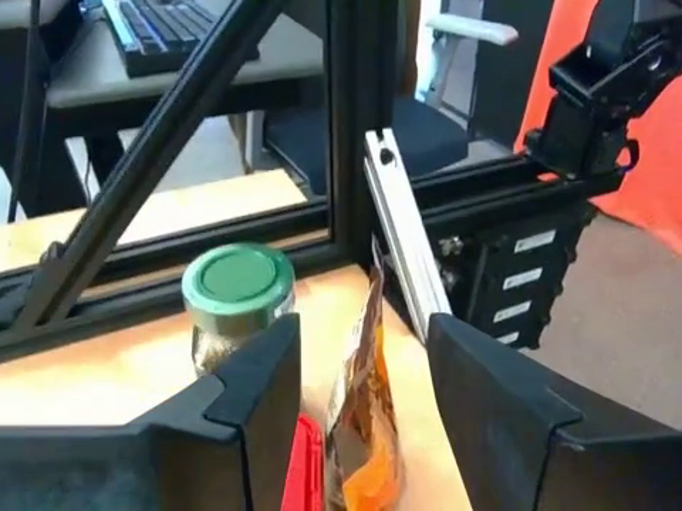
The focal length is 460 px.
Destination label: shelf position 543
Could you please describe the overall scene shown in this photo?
The photo shows a light wooden work surface seen from behind two dark gripper fingers, with several items resting on it. A black metal frame stands at the back of the surface, with a silver bar leaning against it. Beyond the frame, a keyboard, a chair and an orange-red covering are visible.
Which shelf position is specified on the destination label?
Shelf position 543.
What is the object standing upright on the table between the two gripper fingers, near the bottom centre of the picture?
It is a shiny foil packet with orange colouring.
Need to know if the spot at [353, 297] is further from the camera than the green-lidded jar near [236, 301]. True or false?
true
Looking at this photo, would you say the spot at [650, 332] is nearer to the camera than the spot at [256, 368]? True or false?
false
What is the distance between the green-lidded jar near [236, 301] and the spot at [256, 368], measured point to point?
10.2cm
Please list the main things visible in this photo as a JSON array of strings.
["gripper fingers", "jar", "foil packet", "red object", "black metal frame", "silver metal bar", "wooden table", "keyboard", "chair"]
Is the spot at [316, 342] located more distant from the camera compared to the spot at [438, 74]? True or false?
false
